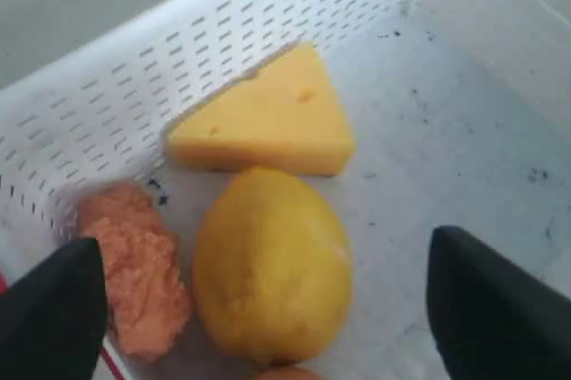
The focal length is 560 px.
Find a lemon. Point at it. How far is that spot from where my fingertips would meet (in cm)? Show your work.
Where the fingertips would meet: pixel (264, 275), depth ≈ 12.0 cm
Lemon: pixel (273, 258), depth ≈ 16.7 cm
Forward = object depth - fingertip depth = 16.7 - 12.0 = 4.7 cm
Right of the fingertips ≈ 0.3 cm
Down from the fingertips ≈ 0.8 cm
Total distance = √(forward² + right² + down²) = √(4.7² + 0.3² + 0.8²) = 4.8 cm
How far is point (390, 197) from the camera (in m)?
0.231
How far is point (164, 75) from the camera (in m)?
0.184
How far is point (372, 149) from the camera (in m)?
0.241
